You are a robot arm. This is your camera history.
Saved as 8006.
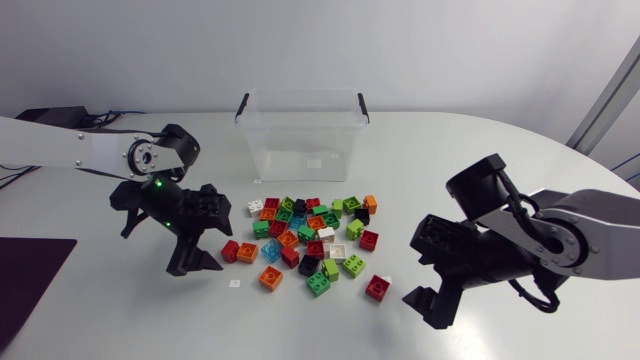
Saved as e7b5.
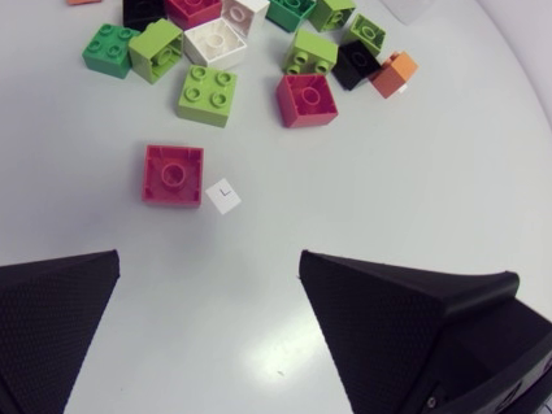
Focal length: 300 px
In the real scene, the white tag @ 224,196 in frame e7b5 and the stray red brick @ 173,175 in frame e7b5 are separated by 3cm, point to point.
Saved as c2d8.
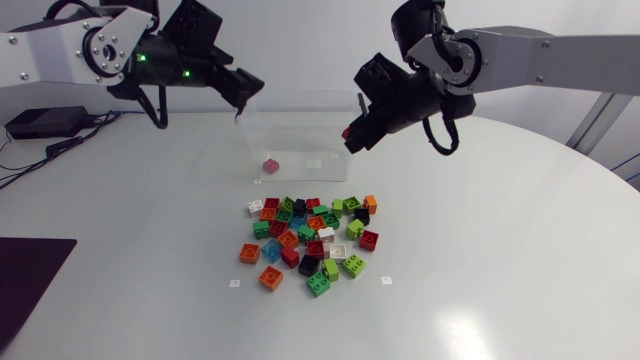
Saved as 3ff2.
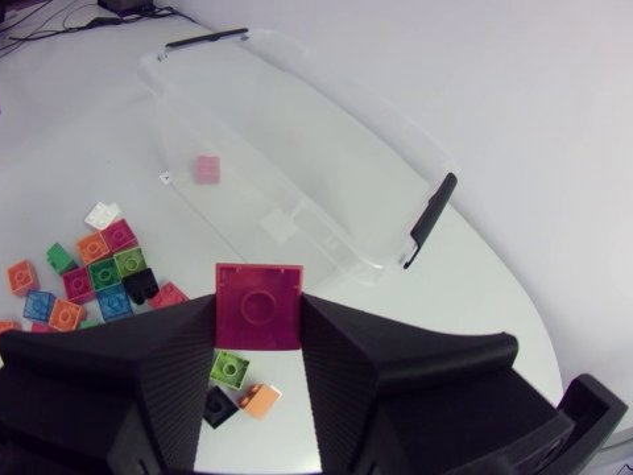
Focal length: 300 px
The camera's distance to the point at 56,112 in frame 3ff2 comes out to 33cm.
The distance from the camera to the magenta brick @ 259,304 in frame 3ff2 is 10cm.
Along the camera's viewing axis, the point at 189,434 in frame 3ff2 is 7cm out.
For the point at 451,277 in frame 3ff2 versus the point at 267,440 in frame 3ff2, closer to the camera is the point at 267,440 in frame 3ff2.
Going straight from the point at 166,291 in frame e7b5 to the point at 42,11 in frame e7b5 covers 26cm.
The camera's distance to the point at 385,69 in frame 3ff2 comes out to 48cm.
